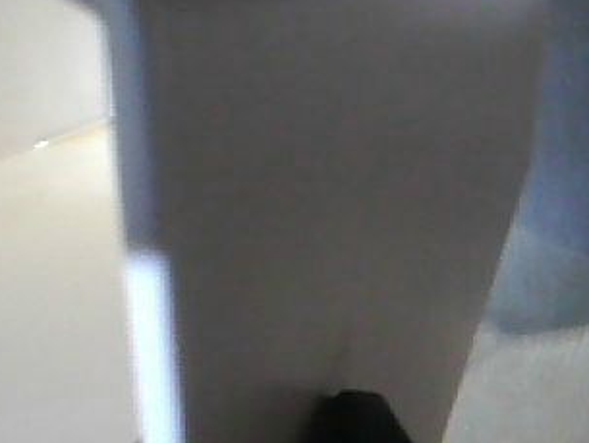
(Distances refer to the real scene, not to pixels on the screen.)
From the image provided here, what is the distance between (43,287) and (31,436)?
0.113 metres

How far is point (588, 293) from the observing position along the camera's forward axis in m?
0.648

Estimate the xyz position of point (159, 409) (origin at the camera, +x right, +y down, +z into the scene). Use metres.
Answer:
(-0.012, 0.017, 0.085)

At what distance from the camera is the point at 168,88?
0.082 m

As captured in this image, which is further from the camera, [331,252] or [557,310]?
[557,310]

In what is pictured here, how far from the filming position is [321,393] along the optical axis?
125 millimetres

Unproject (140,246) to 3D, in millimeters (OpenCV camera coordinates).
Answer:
(-13, 2, 83)

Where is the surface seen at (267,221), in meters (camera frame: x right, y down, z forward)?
(-0.003, 0.000, 0.107)

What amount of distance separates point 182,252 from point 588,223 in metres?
0.593

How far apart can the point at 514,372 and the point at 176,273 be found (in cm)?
61.5

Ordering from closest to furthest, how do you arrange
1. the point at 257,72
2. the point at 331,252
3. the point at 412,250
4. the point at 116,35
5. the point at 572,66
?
the point at 116,35 < the point at 257,72 < the point at 331,252 < the point at 412,250 < the point at 572,66

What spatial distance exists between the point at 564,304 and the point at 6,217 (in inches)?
14.87

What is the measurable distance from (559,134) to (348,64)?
0.548m

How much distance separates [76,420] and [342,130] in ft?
0.733

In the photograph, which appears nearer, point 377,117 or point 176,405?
point 176,405

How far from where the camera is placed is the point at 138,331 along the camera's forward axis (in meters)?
0.086

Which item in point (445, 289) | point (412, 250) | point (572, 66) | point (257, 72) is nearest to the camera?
point (257, 72)

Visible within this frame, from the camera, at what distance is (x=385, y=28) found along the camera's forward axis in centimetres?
13.4

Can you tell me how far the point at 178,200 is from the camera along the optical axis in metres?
0.085

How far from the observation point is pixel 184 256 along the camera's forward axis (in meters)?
0.087

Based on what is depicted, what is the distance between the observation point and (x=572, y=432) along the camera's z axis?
2.186 ft

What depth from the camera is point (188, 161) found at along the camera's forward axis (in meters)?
0.086

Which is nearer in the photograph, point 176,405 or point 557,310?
point 176,405
